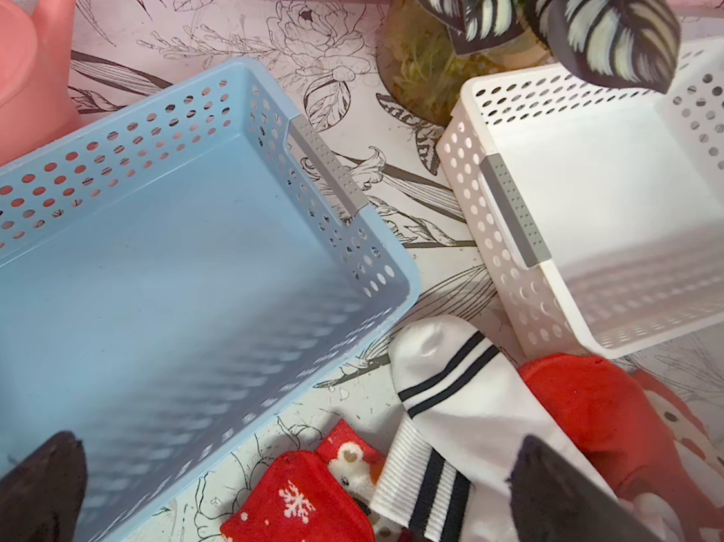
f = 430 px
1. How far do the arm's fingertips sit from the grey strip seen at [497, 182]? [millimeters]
271 millimeters
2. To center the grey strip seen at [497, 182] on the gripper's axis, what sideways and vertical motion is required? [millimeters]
Right by 144 millimeters, then down by 35 millimeters
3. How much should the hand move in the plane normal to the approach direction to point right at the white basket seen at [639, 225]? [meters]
Right by 0.321 meters, then down by 0.105 meters
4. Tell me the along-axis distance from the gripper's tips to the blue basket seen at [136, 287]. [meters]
0.213 meters
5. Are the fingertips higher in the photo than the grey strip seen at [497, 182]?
No
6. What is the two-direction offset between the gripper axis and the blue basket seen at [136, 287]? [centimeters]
Left by 12.5 centimeters, then down by 11.1 centimeters
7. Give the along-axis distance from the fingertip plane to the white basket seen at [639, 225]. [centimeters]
29.6 centimeters
